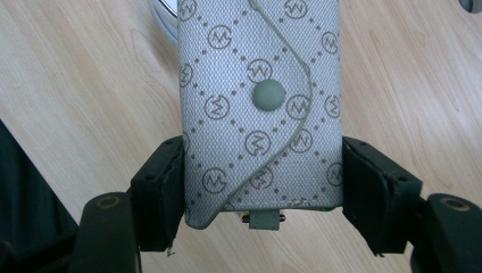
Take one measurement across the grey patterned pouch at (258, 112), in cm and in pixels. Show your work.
Actual span ≈ 5.4 cm
Opposite edges: (182, 114), (339, 110)
Span in pixels = √((339 - 182)² + (114 - 110)²) = 157 px
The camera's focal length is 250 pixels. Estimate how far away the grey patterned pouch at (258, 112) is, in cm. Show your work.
Depth = focal length · actual span / span in pixels = 250 · 5.4 / 157 = 8.6 cm
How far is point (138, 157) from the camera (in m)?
0.23
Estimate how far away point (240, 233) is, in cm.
24.6
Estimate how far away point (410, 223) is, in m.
0.07
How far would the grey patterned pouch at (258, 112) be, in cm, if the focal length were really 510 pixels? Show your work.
Depth = focal length · actual span / span in pixels = 510 · 5.4 / 157 = 17.5 cm
